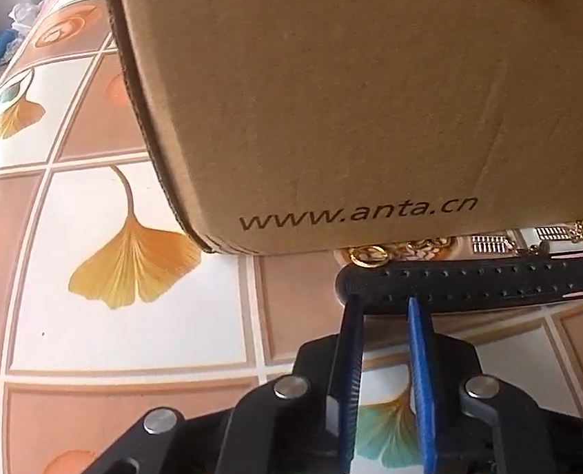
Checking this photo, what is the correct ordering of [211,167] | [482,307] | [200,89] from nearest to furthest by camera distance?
1. [200,89]
2. [211,167]
3. [482,307]

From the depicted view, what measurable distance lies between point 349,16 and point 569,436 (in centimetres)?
9.0

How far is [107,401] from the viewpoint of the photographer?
118 millimetres

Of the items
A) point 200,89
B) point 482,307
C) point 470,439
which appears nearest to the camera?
point 470,439

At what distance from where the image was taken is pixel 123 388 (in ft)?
0.396

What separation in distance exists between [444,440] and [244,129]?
0.076 m

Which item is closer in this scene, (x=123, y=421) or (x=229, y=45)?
(x=229, y=45)

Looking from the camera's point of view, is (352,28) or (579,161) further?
(579,161)

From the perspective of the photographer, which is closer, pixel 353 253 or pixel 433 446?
pixel 433 446

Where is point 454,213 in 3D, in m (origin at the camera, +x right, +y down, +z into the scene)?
(0.053, -0.007, 0.130)

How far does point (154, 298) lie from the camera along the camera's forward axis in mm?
139

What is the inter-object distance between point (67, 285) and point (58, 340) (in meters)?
0.021

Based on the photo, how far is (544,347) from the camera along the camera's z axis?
11.8cm

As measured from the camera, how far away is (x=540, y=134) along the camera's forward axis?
9.9 centimetres

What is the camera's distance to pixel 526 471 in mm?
49

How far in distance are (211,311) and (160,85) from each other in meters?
0.076

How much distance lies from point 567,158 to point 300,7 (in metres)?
0.095

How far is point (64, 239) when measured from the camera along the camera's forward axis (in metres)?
0.153

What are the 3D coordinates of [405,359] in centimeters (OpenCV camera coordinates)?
(3.3, 3.8, 12.2)

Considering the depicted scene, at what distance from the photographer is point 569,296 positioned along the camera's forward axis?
123 mm

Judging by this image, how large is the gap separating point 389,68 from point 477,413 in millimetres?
71

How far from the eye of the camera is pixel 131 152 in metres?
0.178

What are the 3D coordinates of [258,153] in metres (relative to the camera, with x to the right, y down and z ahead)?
(-0.008, -0.020, 0.102)
